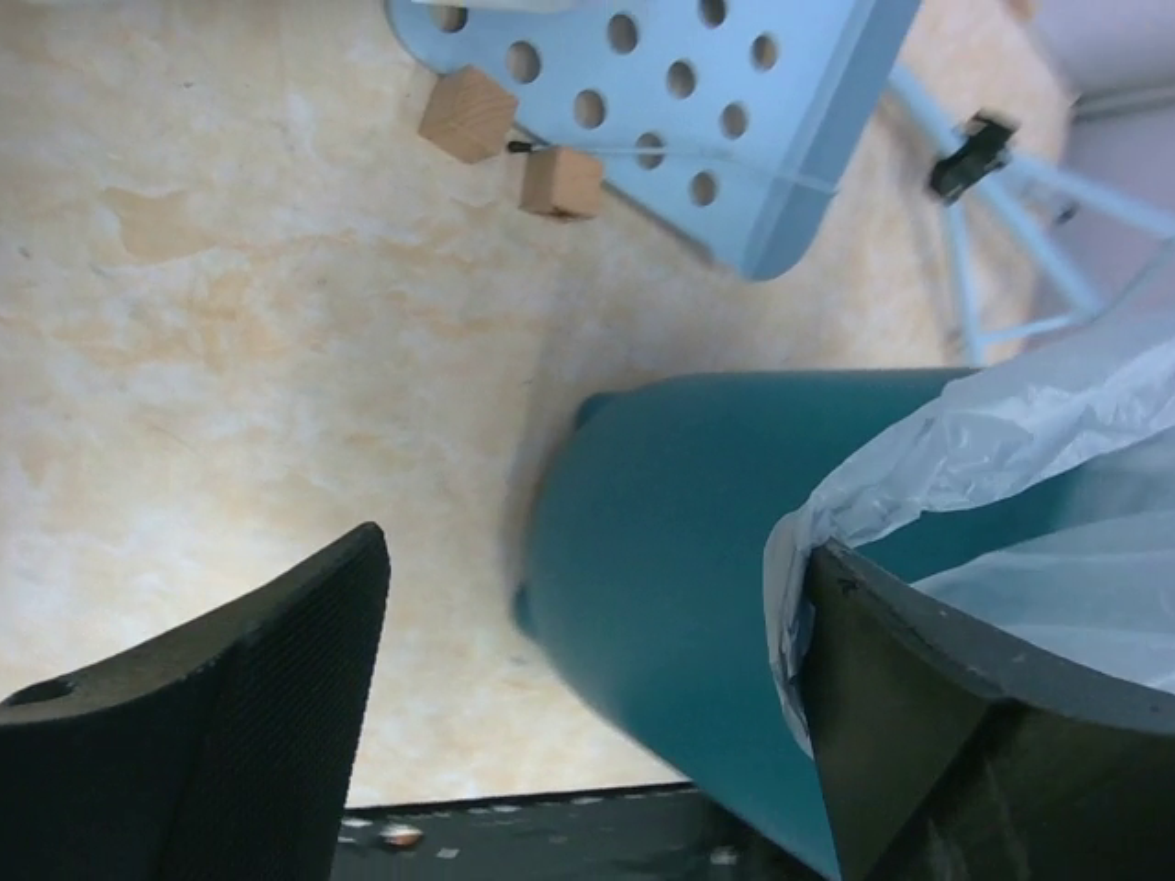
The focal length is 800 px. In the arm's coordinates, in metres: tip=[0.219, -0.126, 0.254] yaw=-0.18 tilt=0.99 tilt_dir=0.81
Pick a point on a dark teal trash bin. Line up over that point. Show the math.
Dark teal trash bin: pixel (700, 454)
Going straight down, the gripper lands at: (218, 444)
Error right in the image ≈ 0.153 m
Error up in the image ≈ -0.003 m
Image right, in the arm's axes = (cos(yaw), sin(yaw)) = (cos(-0.18), sin(-0.18)) = (0.984, -0.179)
Image up, in the arm's axes = (-sin(yaw), cos(yaw)) = (0.179, 0.984)
Move = error right × image right + error up × image up = 0.153 × (0.984, -0.179) + (-0.003) × (0.179, 0.984) = (0.150, -0.030) m
Target = tip + move = (0.219, -0.126) + (0.150, -0.030) = (0.369, -0.156) m
Distance to move = √(0.150² + (-0.030)²) = 0.153 m
Lined up to begin with (within 0.02 m)? 0.153 ≥ 0.02, so no
